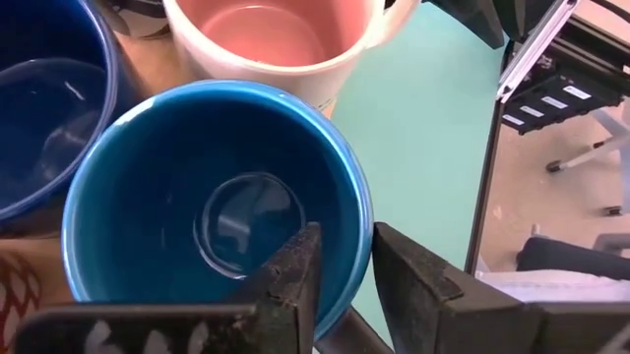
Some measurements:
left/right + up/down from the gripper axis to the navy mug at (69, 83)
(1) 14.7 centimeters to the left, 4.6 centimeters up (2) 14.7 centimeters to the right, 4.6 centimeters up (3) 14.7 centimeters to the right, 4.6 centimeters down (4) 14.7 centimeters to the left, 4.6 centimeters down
(1)

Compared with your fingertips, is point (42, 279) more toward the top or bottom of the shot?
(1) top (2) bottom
(2)

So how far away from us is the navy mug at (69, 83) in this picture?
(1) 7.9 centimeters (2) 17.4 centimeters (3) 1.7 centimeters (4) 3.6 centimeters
(2)

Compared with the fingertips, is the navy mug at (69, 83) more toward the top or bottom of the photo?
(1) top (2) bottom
(1)

